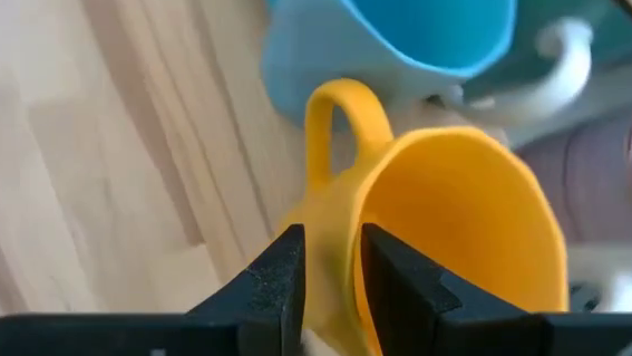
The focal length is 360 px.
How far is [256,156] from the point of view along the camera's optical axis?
1.138 ft

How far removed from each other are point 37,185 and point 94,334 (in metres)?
0.303

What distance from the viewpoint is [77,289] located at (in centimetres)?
26.7

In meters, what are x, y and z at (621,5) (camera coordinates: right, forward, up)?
(0.121, 0.146, 0.068)

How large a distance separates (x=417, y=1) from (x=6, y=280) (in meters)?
0.325

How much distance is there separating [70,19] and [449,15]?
0.308 m

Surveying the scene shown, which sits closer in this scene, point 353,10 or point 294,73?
point 353,10

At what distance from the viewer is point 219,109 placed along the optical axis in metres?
0.339

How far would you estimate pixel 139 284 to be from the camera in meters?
0.286

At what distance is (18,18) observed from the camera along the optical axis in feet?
0.917

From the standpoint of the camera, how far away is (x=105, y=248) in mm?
280

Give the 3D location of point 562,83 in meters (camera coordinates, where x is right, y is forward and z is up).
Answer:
(0.103, 0.154, 0.040)

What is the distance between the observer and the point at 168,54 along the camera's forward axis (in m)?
0.327

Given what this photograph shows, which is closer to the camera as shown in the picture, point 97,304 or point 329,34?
point 329,34

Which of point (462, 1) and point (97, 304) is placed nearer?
point (462, 1)

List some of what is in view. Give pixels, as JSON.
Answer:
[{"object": "yellow-orange ceramic mug", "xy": [439, 229]}]

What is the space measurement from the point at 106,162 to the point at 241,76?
5.79 inches

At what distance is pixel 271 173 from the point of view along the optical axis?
0.351 m
